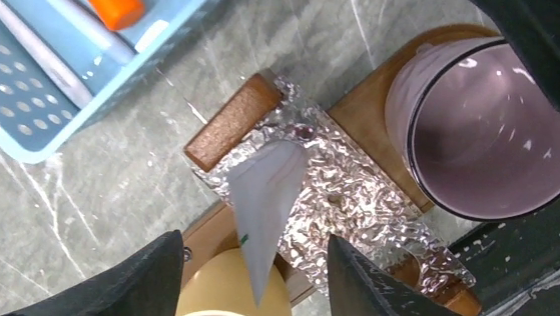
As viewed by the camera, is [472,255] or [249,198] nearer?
[249,198]

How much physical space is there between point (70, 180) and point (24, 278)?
10.9 centimetres

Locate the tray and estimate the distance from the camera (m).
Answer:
(358, 120), 0.293 m

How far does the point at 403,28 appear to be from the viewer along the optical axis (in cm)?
30.6

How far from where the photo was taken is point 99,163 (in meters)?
0.340

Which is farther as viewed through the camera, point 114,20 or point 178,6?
point 178,6

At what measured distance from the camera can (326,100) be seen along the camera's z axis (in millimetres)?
320

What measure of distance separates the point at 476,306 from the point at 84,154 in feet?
0.979

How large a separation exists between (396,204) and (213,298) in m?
0.116

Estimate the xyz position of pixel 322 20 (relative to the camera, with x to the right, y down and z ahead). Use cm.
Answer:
(2.9, -9.4, 30.7)

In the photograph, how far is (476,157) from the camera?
0.280m

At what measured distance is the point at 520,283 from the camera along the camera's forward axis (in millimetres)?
345

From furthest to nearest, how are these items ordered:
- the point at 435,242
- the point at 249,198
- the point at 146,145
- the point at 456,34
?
the point at 146,145, the point at 456,34, the point at 435,242, the point at 249,198

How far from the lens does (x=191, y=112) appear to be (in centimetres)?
32.7

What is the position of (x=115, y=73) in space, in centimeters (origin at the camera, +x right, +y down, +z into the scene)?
(-12.0, -6.1, 31.8)

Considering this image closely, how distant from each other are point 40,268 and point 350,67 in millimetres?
309

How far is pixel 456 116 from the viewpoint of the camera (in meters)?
0.288

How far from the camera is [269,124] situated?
0.238 meters
